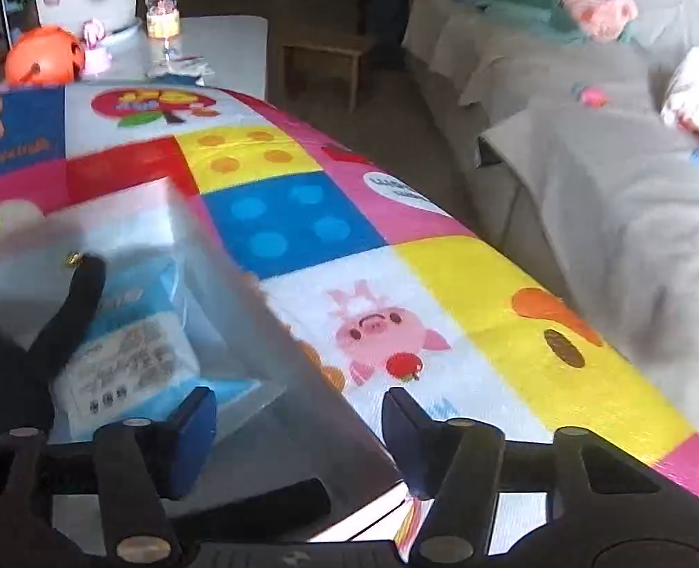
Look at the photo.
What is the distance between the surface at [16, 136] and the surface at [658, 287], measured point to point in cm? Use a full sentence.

A string stretched from the surface at [16, 136] to the surface at [658, 287] would measure 67.7 centimeters.

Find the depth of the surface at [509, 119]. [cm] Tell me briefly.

The depth of the surface at [509, 119] is 84.9 centimeters.

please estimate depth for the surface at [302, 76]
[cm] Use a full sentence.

The camera is separated from the surface at [302, 76] by 176.8 centimeters.

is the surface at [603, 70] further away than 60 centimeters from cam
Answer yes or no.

Yes

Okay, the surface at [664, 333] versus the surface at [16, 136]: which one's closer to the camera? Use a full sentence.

Of the surface at [664, 333] and the surface at [16, 136], the lower depth value goes to the surface at [16, 136].

